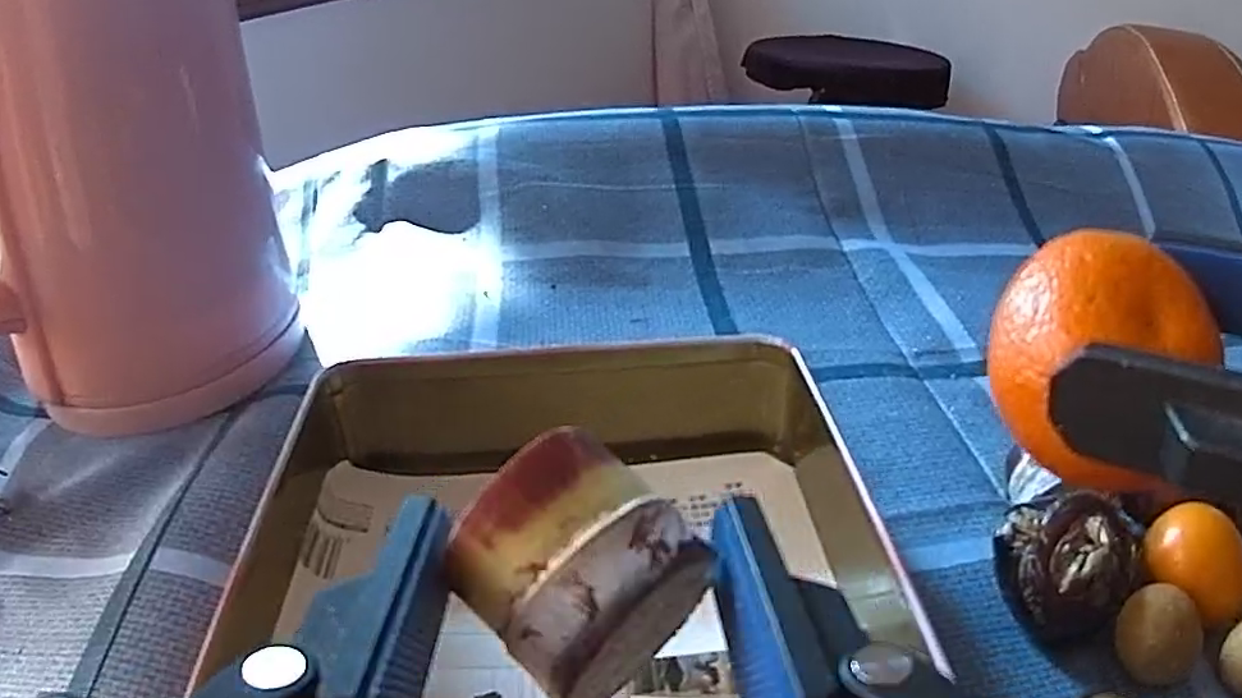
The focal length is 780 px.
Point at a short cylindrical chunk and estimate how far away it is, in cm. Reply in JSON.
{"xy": [563, 572], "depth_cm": 9.9}
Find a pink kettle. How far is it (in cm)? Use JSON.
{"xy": [115, 160], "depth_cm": 25.1}
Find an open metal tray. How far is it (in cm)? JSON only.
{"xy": [549, 361], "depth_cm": 24.0}
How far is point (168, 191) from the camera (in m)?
0.270
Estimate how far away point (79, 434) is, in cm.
27.8
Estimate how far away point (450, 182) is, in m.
0.405
